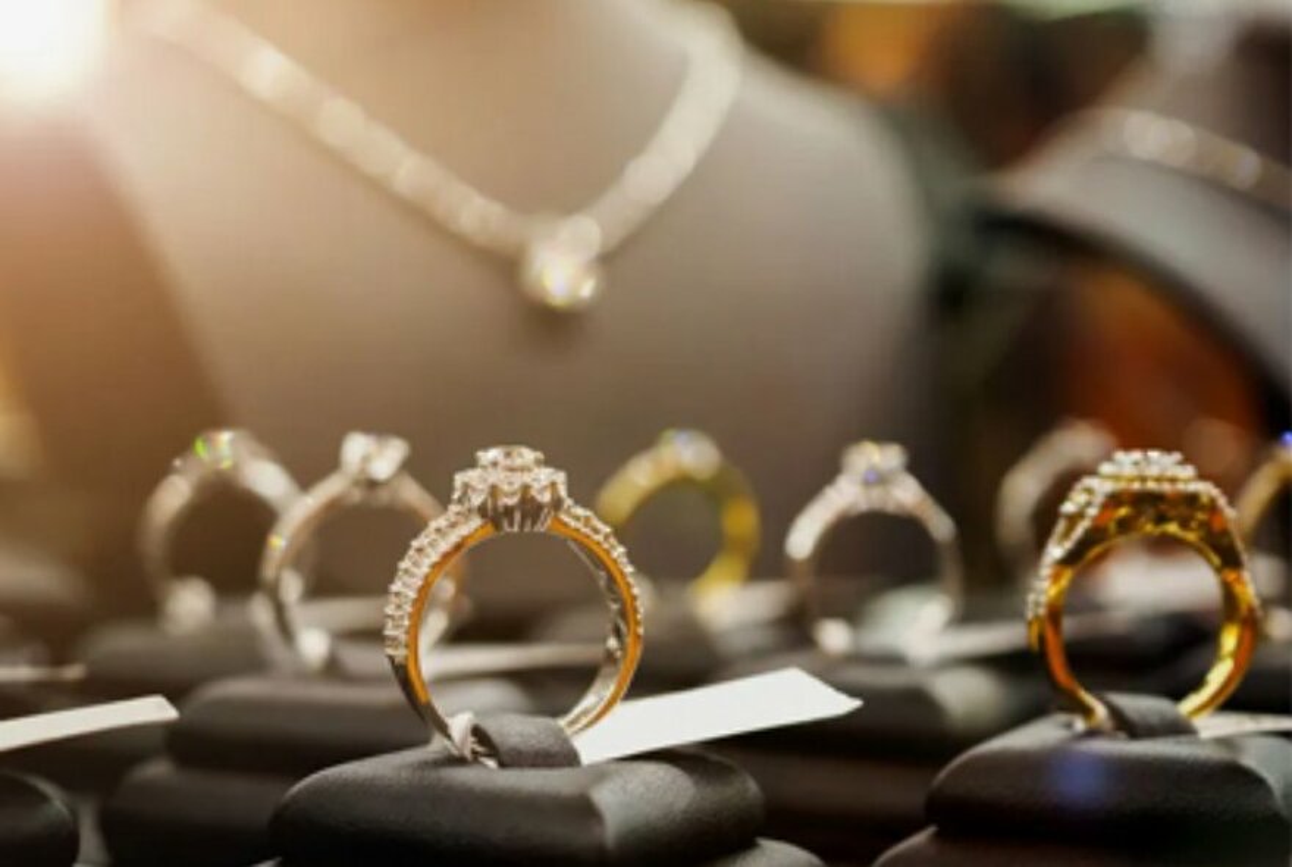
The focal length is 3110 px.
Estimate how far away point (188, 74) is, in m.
0.39
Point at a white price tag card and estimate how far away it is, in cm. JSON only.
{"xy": [712, 713], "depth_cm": 26.2}
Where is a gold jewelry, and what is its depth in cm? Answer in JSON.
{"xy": [482, 519], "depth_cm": 25.8}
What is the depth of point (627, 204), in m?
0.41
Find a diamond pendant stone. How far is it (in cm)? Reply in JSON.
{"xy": [564, 268], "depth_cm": 39.5}
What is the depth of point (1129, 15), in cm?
53.6
